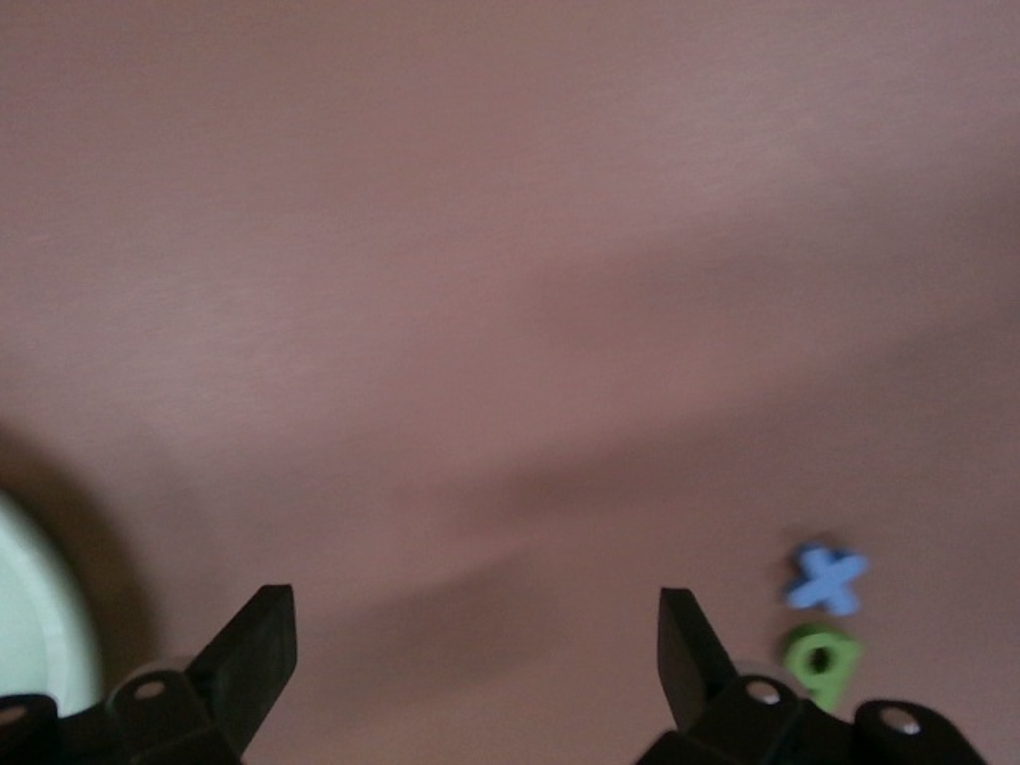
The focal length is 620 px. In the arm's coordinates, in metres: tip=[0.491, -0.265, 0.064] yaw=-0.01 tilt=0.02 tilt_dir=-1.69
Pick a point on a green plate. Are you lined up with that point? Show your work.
Green plate: pixel (48, 633)
Spot straight below the gripper: (488, 530)
Error right in the image ≈ -0.151 m
Error up in the image ≈ -0.024 m
Image right, in the arm's axes = (cos(yaw), sin(yaw)) = (cos(-0.01), sin(-0.01)) = (1.000, -0.010)
Image up, in the arm's axes = (-sin(yaw), cos(yaw)) = (0.010, 1.000)
Move = error right · image right + error up · image up = -0.151 · (1.000, -0.010) + (-0.024) · (0.010, 1.000) = (-0.151, -0.022) m
New position = tip + move = (0.491, -0.265) + (-0.151, -0.022) = (0.340, -0.287) m
Distance to move = √((-0.151)² + (-0.022)²) = 0.153 m
Lined up (within 0.02 m)? 0.153 ≥ 0.02, so no
